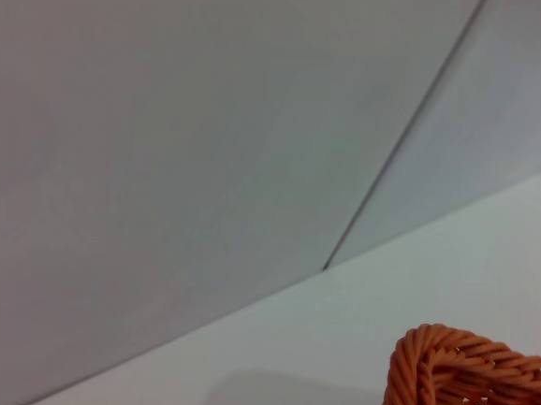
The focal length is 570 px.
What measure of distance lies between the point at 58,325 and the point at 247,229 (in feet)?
0.33

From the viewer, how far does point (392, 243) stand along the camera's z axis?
1.503ft

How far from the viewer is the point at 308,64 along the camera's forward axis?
220 millimetres

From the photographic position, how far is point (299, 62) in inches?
8.50

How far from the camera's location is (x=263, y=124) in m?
0.23

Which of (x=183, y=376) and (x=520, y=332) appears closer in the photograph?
(x=183, y=376)

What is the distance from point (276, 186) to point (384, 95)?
67 millimetres

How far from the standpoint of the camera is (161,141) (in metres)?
0.20

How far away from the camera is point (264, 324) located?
0.37m

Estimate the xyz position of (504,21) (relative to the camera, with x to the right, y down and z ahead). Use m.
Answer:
(0.116, -0.090, 0.288)

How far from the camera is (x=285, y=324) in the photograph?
1.234 feet

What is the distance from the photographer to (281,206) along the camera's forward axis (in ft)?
0.97

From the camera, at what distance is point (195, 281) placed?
30.1 centimetres

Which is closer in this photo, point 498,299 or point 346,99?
point 346,99

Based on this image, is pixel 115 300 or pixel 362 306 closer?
pixel 115 300

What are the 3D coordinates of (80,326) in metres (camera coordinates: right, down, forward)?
(-0.088, 0.058, 0.266)

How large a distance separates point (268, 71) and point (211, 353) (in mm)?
198

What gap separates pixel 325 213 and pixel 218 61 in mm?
165

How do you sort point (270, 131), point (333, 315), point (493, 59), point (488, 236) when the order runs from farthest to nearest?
point (488, 236) > point (333, 315) > point (493, 59) > point (270, 131)

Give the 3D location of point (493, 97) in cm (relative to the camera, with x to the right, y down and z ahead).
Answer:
(13.7, -6.4, 35.6)

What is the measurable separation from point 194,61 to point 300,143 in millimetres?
89

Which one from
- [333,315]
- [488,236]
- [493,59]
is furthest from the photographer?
[488,236]
